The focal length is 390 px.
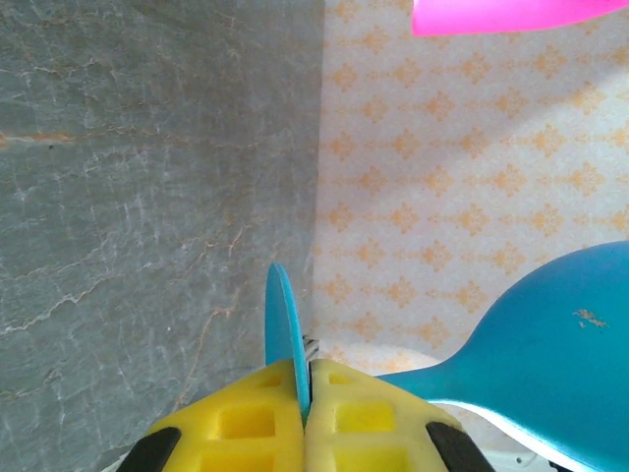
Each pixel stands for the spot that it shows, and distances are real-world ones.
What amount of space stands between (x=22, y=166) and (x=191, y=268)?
6.17 inches

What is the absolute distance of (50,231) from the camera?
0.194m

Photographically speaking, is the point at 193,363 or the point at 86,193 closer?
the point at 86,193

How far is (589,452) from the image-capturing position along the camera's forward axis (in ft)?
0.325

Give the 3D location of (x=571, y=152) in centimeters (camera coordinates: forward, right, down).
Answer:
(67.4, 46.1, -14.8)

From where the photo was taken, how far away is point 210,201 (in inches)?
13.70

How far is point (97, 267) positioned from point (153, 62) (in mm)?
146

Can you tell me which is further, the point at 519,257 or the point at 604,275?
the point at 519,257

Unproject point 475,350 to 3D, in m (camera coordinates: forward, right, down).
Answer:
(0.111, 0.048, 0.033)

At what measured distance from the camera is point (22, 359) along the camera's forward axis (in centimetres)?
18.2

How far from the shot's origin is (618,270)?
0.340 feet

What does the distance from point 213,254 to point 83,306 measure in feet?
0.483

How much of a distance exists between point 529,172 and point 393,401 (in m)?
0.741

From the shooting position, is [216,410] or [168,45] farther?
[168,45]

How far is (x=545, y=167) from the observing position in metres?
0.683

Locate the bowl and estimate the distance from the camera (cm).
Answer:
(550, 335), 10.4 cm

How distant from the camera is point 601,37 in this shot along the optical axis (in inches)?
26.45

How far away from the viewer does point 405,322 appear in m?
0.728
